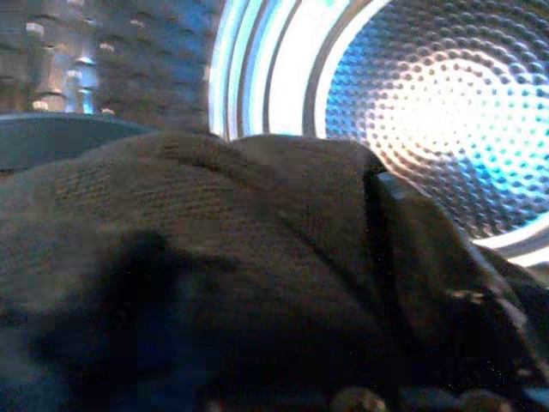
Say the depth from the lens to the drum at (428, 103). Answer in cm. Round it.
42 cm
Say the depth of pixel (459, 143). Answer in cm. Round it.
41 cm
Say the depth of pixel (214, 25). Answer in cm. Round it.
45 cm
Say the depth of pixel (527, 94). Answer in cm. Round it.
37 cm
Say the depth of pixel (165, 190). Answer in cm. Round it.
7 cm
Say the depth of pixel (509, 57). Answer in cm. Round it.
37 cm
